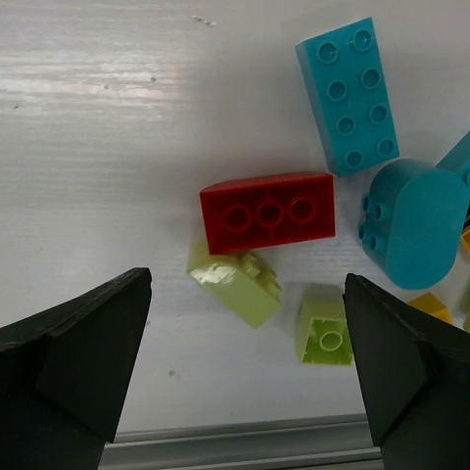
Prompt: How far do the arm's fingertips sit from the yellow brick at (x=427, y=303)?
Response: 13.6cm.

